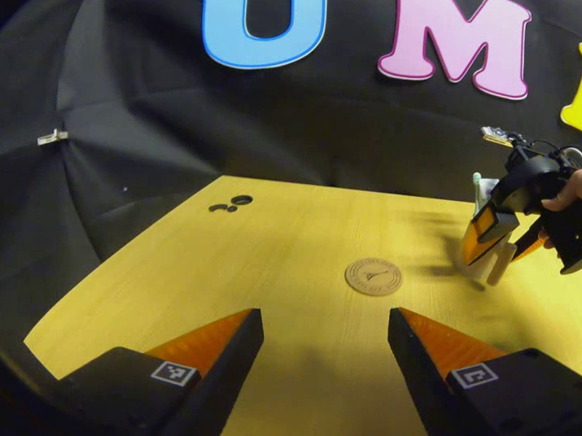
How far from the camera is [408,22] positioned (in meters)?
0.34

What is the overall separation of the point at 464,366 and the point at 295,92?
575 mm

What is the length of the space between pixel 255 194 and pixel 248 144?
14.3 centimetres

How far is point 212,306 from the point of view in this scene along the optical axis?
1.058 ft

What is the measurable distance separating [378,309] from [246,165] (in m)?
0.52

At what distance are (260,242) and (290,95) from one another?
1.172 feet

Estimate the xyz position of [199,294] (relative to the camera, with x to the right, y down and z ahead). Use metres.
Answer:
(-0.131, 0.123, 0.339)

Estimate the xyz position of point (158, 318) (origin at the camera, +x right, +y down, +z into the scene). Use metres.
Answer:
(-0.180, 0.152, 0.292)

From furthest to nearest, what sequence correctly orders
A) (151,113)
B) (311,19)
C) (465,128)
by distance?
1. (151,113)
2. (465,128)
3. (311,19)

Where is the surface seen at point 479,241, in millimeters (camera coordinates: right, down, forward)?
(249, 41, 281)

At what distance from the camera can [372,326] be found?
28.7 centimetres

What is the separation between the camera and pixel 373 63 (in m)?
0.42

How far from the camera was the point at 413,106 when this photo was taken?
0.46 metres

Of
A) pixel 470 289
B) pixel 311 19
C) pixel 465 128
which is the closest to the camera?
pixel 470 289

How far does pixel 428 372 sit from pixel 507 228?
27.8 cm

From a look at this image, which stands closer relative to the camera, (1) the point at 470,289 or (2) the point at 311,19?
(1) the point at 470,289

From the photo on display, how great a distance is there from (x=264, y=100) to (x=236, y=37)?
18.3 cm

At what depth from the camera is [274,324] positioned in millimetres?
298

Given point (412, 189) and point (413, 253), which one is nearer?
point (413, 253)

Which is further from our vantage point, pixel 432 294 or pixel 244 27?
pixel 244 27

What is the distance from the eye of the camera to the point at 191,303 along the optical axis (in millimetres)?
325

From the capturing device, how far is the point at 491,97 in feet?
1.27

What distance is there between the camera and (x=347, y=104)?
19.65 inches
